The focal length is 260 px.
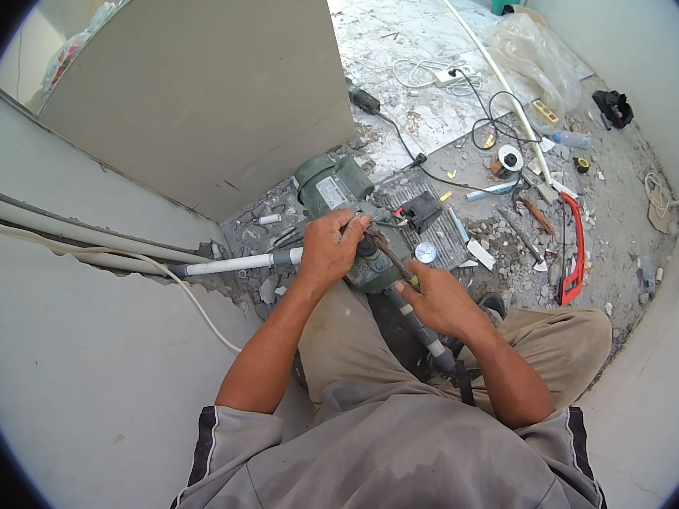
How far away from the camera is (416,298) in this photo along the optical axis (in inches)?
13.73

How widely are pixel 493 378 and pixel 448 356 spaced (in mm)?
274

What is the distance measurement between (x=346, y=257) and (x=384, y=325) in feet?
1.710

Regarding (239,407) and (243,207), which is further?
(243,207)

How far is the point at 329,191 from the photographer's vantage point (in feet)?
1.961

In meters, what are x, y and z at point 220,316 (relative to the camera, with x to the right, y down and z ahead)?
(-0.312, 0.164, 0.622)

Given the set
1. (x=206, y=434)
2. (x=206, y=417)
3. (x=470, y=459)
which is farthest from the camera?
(x=206, y=417)

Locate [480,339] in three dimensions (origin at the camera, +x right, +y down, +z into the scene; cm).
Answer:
(18.0, 11.2, 28.8)

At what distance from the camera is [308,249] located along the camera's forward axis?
351 millimetres

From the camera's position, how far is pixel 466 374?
18.74 inches

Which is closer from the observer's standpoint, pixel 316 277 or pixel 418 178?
pixel 316 277

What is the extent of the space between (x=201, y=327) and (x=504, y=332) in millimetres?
735

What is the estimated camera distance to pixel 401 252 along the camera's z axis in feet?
1.851

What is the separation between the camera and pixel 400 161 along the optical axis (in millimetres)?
832

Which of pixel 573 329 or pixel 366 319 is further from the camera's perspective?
pixel 366 319

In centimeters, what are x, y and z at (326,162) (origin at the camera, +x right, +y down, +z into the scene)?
(-3.3, -22.3, 61.0)

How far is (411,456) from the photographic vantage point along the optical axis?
0.643 ft

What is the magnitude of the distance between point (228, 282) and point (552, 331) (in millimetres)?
889

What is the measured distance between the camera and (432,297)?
1.071ft

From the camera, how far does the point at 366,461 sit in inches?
8.53

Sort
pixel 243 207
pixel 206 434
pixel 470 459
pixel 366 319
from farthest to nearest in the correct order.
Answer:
pixel 243 207
pixel 366 319
pixel 206 434
pixel 470 459

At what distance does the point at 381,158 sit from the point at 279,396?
0.776 meters

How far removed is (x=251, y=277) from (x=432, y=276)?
66.2cm
